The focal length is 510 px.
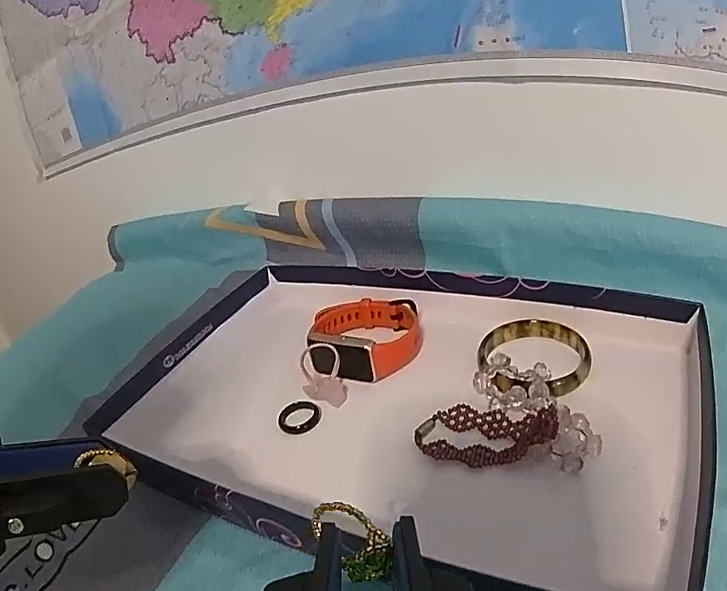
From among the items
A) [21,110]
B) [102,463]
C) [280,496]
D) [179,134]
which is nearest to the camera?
[102,463]

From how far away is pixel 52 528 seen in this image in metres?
0.121

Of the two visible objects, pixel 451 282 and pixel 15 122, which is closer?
pixel 451 282

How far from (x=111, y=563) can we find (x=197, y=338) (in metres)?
0.160

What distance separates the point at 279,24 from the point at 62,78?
36.8 centimetres

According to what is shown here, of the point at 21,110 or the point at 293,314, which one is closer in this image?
the point at 293,314

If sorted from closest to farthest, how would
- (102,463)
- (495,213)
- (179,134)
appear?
1. (102,463)
2. (495,213)
3. (179,134)

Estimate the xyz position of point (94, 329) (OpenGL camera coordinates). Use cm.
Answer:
(-25.7, -2.2, -44.2)

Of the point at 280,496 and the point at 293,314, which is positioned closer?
the point at 280,496

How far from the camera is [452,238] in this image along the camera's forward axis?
388 mm

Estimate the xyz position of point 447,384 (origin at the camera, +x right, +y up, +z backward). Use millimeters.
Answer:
(44, -46, -262)

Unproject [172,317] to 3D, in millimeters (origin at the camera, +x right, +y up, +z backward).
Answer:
(-164, -14, -422)

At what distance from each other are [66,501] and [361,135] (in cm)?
35.4

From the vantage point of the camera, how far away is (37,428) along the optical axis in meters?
0.316

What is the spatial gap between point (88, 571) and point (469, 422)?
201mm

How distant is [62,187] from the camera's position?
676mm

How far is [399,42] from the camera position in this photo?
0.354m

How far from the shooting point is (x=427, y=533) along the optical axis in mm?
184

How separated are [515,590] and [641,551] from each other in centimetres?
6.5

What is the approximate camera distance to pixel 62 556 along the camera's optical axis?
20.5 centimetres

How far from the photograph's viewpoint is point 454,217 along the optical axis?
0.383 m

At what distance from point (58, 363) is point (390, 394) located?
0.317m

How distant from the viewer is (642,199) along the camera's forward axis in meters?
0.317
